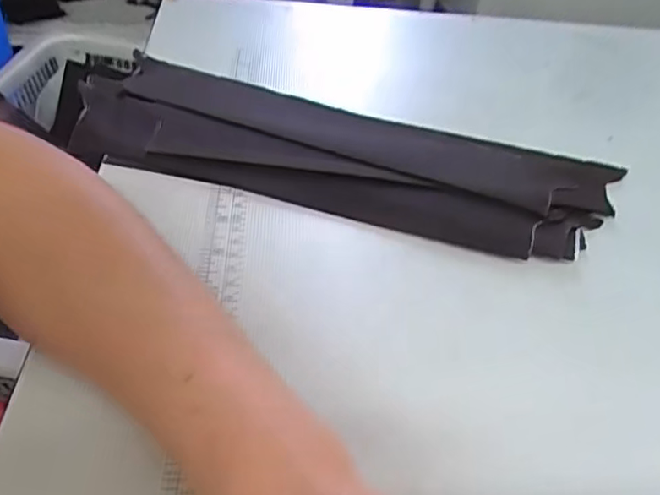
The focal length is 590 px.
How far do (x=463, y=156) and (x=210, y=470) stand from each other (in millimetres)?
263

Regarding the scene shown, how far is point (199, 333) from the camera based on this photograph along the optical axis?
8.25 inches

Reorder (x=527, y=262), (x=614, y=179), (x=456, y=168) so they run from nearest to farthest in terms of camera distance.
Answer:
(x=527, y=262), (x=456, y=168), (x=614, y=179)

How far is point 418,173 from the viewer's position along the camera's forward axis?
358mm

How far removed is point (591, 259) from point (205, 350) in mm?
237

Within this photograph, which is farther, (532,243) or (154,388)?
(532,243)

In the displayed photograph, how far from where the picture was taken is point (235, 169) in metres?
0.344

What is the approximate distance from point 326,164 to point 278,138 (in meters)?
0.036

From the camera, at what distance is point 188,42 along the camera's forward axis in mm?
569

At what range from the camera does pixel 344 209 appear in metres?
0.338

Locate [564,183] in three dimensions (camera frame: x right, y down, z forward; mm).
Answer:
(151, -41, 379)

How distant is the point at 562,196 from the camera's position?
36.7 centimetres

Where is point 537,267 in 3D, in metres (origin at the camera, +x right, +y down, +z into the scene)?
(0.115, 0.011, 0.326)

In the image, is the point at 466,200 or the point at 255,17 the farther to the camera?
the point at 255,17

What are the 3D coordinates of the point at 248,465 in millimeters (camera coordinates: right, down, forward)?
(-26, 68, 183)

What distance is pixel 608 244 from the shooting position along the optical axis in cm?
35.3

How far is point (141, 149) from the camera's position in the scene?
357 mm

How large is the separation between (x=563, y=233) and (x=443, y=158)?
0.085 m

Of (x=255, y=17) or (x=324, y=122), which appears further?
(x=255, y=17)

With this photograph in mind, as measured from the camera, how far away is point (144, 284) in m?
0.222

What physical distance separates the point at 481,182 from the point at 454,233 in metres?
0.049

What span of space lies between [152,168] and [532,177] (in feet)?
0.774

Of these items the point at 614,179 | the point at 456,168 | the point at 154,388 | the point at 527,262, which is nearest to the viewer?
the point at 154,388
